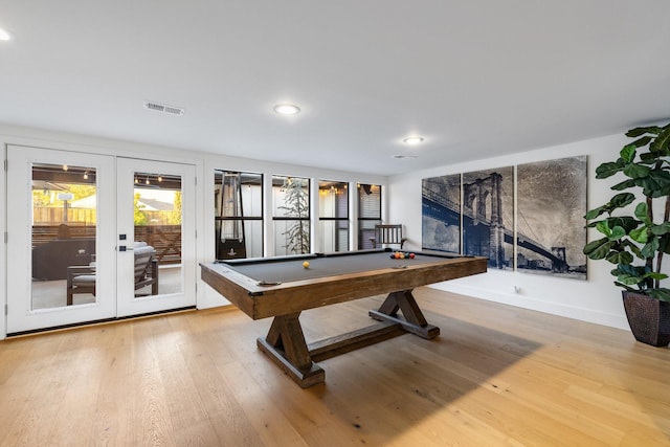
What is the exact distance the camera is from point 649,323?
2.99 m

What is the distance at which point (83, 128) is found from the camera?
3223 mm

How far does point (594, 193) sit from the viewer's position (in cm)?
370

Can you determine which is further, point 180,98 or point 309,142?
point 309,142

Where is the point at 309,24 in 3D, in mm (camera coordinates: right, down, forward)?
(-133, -1032, 1549)

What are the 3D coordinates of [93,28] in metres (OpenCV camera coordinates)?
(-1.26, -1.02, 1.56)

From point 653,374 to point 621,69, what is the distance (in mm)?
2424

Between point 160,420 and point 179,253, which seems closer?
point 160,420

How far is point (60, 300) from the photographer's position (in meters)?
3.47

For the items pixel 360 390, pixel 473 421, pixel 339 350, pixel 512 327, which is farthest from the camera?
pixel 512 327

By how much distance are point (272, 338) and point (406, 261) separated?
1.63m

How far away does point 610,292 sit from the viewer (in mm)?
3584

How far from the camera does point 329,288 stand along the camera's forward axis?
2100mm

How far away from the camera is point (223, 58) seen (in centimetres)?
186

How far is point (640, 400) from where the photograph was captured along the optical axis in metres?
2.11

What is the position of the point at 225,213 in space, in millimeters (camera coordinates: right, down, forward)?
(-1719, -165, 4691)

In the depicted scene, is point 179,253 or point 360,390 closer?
point 360,390

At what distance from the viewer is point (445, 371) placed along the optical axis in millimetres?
2527

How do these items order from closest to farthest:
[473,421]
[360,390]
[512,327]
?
[473,421] → [360,390] → [512,327]

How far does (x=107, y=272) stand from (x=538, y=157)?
588cm

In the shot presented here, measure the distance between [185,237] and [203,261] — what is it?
0.43m

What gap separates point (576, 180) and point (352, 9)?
385 cm

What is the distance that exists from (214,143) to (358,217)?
336cm
